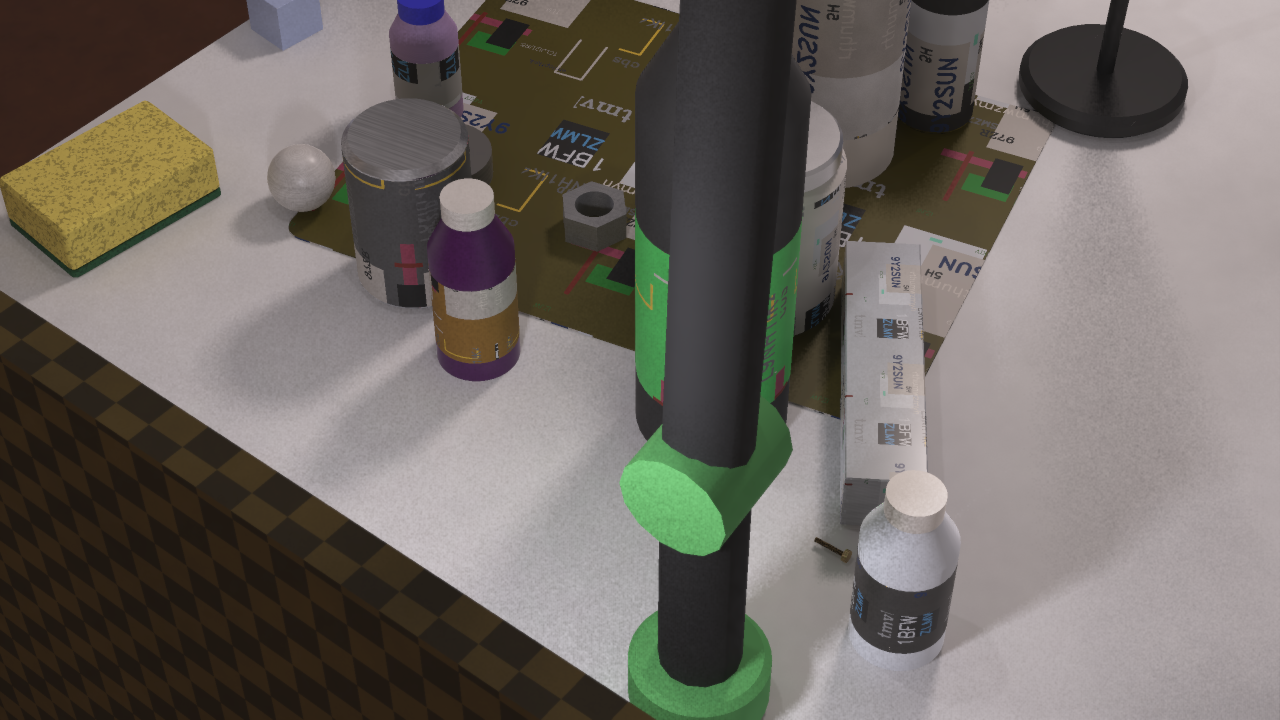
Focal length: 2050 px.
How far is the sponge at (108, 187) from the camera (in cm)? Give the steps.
Real size ≈ 12.3 cm
Edge pixels: (24, 236), (196, 137)
Size in the image = √((196 − 24)² + (236 − 137)²) = 198 px
Distance from the camera = focal length × real size ÷ size in the image = 2050 × 12.3 ÷ 198 = 127.3 cm
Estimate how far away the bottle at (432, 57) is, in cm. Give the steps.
Real size ≈ 4.4 cm
Edge pixels: (392, 61), (459, 56)
Size in the image = √((459 − 392)² + (61 − 56)²) = 67 px
Distance from the camera = focal length × real size ÷ size in the image = 2050 × 4.4 ÷ 67 = 134.6 cm
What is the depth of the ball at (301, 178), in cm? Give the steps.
Real size ≈ 4.2 cm
Edge pixels: (286, 147), (316, 207)
Size in the image = √((316 − 286)² + (207 − 147)²) = 67 px
Distance from the camera = focal length × real size ÷ size in the image = 2050 × 4.2 ÷ 67 = 128.5 cm
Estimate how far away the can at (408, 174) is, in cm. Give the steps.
Real size ≈ 12.5 cm
Edge pixels: (399, 99), (425, 307)
Size in the image = √((425 − 399)² + (307 − 99)²) = 210 px
Distance from the camera = focal length × real size ÷ size in the image = 2050 × 12.5 ÷ 210 = 122.0 cm
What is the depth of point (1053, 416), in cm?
118.9
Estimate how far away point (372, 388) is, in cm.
120.5
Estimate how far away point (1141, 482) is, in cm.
115.4
